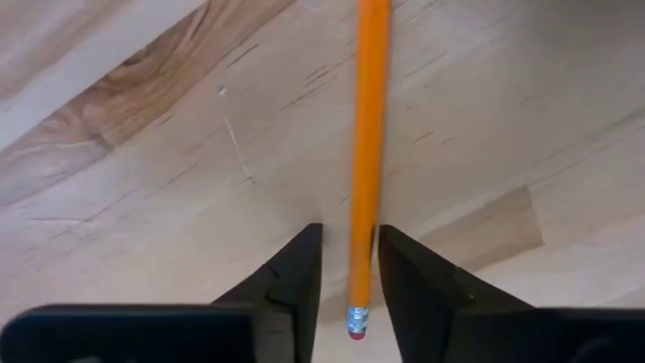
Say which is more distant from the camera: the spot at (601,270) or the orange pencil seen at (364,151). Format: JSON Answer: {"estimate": "spot at (601,270)"}
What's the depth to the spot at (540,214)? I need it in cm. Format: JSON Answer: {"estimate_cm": 12}
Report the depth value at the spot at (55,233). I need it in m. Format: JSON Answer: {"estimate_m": 0.10}
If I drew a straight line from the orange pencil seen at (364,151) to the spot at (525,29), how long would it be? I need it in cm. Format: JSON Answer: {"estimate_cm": 5}
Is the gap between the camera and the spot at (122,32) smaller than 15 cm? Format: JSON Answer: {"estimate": true}
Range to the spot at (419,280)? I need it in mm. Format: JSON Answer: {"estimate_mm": 69}
